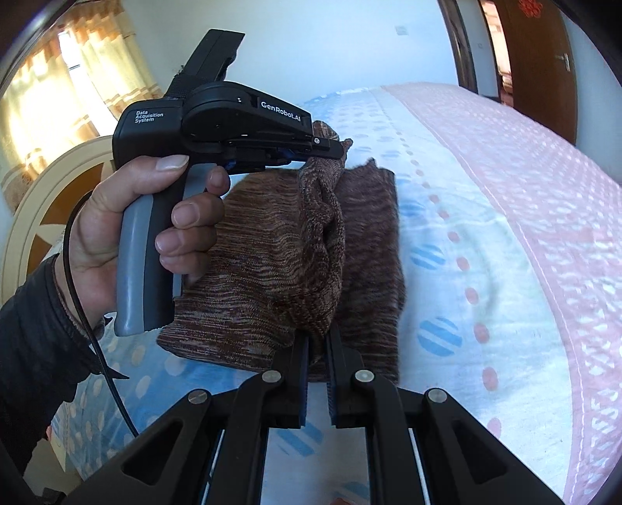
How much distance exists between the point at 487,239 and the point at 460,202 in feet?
0.197

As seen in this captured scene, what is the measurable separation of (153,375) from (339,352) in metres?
0.196

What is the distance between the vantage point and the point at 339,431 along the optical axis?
0.376 ft

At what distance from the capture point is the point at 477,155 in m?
0.260

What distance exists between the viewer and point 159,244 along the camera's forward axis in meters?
0.100

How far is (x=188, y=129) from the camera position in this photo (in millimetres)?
81

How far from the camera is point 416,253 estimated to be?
187 mm

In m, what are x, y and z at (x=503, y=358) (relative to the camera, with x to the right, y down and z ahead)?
(0.119, 0.057, 0.106)

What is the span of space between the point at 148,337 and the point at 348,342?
0.220 metres

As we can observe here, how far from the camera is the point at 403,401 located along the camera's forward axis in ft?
0.220

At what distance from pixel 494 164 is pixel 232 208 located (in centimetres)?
34.4

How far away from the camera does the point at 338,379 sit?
77 millimetres

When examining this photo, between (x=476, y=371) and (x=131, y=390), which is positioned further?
(x=131, y=390)

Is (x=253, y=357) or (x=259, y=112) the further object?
(x=253, y=357)

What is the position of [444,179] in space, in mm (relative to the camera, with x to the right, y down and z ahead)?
(158, -107, 244)

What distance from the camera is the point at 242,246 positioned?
0.670 ft

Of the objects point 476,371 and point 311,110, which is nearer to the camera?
point 476,371
